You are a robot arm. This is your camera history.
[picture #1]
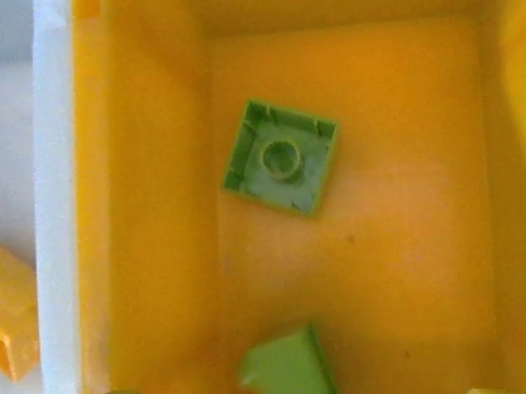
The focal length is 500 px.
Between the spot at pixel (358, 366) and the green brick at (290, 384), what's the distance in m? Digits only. 0.037
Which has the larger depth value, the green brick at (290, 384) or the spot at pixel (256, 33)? spot at pixel (256, 33)
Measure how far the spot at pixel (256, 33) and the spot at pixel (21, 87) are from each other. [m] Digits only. 0.098
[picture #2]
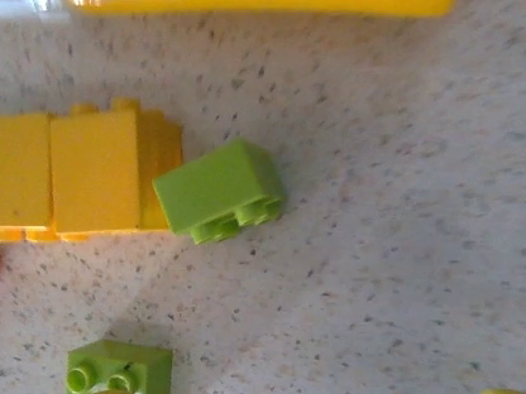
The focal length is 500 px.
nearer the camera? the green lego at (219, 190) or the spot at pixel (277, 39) green lego at (219, 190)
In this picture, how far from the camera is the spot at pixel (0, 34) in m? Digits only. 0.214
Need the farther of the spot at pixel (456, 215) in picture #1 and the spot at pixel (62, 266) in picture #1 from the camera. spot at pixel (456, 215) in picture #1
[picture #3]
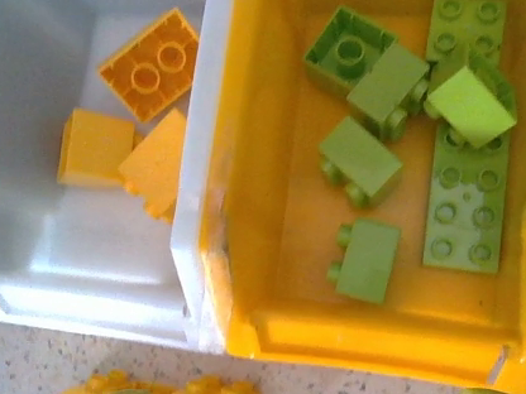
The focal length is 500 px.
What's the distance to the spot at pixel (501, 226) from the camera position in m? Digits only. 0.204
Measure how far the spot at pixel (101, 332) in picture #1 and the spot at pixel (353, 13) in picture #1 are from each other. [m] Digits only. 0.131
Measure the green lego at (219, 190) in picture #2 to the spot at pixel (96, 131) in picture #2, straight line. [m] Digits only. 0.046
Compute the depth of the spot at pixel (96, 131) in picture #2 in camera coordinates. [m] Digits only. 0.162
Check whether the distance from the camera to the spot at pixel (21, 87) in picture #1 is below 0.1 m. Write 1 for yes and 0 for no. 0
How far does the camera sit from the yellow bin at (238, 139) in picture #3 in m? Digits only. 0.170
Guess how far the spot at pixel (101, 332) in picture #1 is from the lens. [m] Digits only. 0.112
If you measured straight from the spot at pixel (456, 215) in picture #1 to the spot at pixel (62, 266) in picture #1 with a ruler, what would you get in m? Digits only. 0.127
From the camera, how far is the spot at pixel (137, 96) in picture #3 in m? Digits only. 0.247
